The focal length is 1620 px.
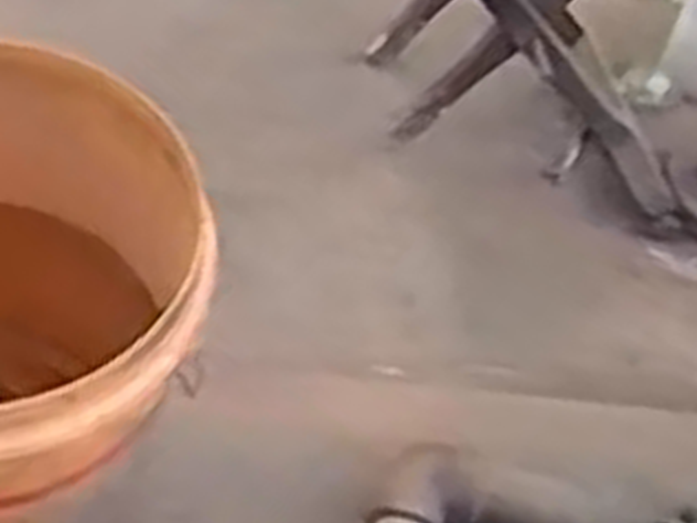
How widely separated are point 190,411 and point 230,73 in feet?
1.44

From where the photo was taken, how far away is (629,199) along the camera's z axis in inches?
61.25

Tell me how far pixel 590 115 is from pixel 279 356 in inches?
15.54

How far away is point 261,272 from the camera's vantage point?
1460 millimetres

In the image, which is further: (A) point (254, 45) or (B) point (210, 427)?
(A) point (254, 45)

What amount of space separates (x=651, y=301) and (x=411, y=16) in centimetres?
37.3

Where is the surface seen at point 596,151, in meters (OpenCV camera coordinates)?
(0.231, -0.105, 1.561)

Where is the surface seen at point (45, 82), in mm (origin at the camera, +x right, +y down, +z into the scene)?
(-200, -118, 1054)

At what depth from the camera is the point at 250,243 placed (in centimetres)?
147.7

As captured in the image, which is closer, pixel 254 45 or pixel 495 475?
pixel 495 475

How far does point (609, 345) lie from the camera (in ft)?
4.75

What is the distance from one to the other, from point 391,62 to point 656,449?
479mm

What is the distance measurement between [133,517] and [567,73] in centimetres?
58.2

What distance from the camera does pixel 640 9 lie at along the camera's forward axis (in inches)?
69.85

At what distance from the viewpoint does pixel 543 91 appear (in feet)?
5.29

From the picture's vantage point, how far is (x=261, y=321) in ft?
4.67

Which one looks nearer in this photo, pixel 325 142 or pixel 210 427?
pixel 210 427

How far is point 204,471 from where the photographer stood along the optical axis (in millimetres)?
1270

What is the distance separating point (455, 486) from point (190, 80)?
55.5 centimetres

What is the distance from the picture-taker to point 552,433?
134.6 centimetres

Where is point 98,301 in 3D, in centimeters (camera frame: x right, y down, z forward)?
(-18.5, 3.0, 119.3)
